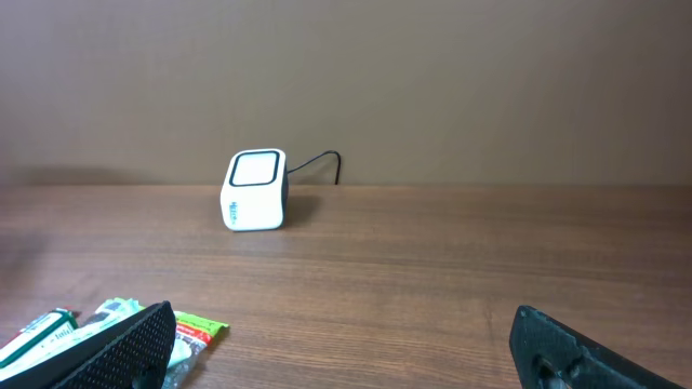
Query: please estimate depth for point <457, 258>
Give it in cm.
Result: 42.0 cm.
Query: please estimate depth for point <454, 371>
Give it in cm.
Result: 28.5 cm.
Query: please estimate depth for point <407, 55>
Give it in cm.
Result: 53.1 cm.
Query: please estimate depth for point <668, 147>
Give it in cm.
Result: 52.5 cm.
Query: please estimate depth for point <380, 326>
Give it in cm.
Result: 33.4 cm.
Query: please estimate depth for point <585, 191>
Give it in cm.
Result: 55.1 cm.
